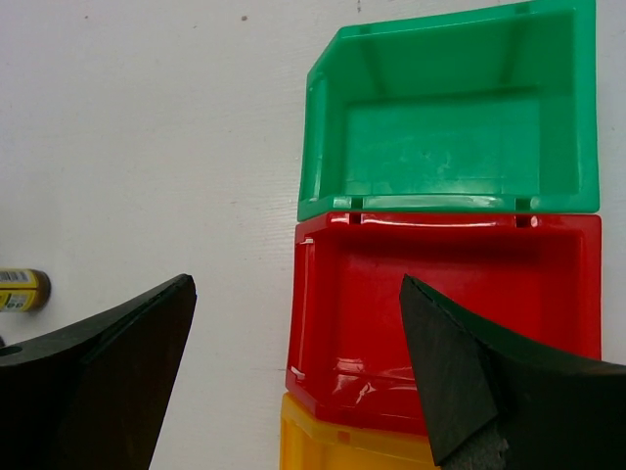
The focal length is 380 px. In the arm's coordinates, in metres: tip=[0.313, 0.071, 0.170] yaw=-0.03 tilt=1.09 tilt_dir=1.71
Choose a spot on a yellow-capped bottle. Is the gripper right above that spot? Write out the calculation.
Yellow-capped bottle: pixel (24, 288)
Where the gripper would land: (368, 297)
Gap right in the image ≈ -0.337 m
Gap up in the image ≈ 0.008 m
Image right, in the arm's axes = (cos(yaw), sin(yaw)) = (cos(-0.03), sin(-0.03)) = (1.000, -0.030)
Image up, in the arm's axes = (-sin(yaw), cos(yaw)) = (0.030, 1.000)
Move = gap right × image right + gap up × image up = -0.337 × (1.000, -0.030) + 0.008 × (0.030, 1.000) = (-0.337, 0.018) m
Target = tip + move = (0.313, 0.071) + (-0.337, 0.018) = (-0.024, 0.089) m
Distance to move = √((-0.337)² + 0.018²) = 0.337 m
Lined up (within 0.02 m)? 0.337 ≥ 0.02, so no
